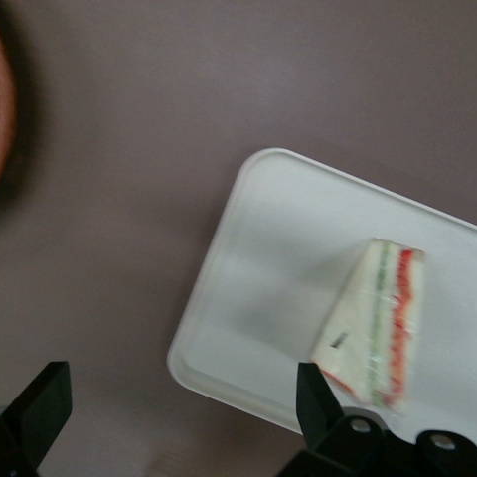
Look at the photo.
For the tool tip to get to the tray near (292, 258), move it 8.8 cm right, 0.3 cm up and 21.1 cm forward.
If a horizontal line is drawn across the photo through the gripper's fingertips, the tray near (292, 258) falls above it.
